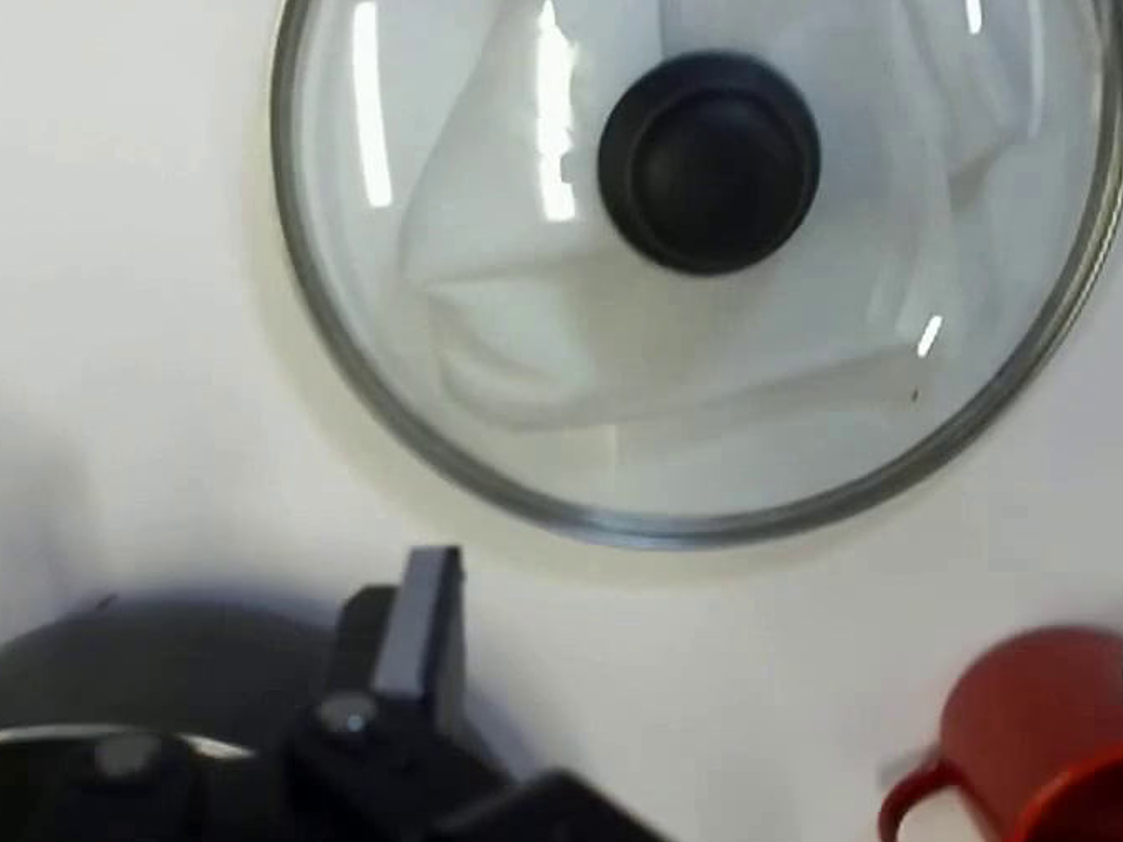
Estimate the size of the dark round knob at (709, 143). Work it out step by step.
True size: about 6.0 cm
Edges: (709, 54), (709, 274)
Apparent size = 274 - 54 = 220 px
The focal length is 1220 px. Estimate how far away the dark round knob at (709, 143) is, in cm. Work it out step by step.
Depth = focal length * true size / apparent size = 1220 * 6.0 / 220 = 33.3 cm
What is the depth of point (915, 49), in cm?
34.4
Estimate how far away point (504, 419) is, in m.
0.397
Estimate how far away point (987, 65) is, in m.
0.347
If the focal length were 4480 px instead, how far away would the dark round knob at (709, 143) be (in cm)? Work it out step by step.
Depth = focal length * true size / apparent size = 4480 * 6.0 / 220 = 122.2 cm
